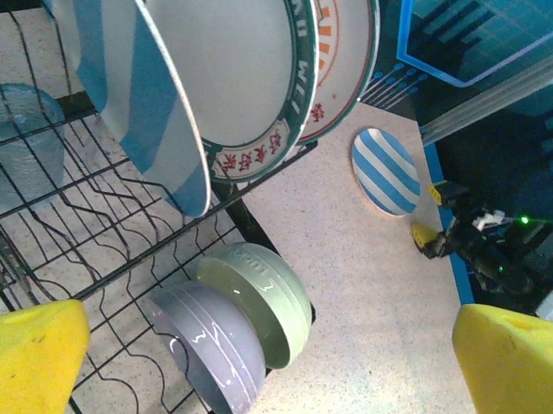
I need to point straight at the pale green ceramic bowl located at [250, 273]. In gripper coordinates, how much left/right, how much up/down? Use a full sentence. It's 1.9 centimetres left and 17.2 centimetres down in the gripper's frame.
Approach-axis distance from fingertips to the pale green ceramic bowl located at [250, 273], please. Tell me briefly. Looks like 22.2 centimetres.
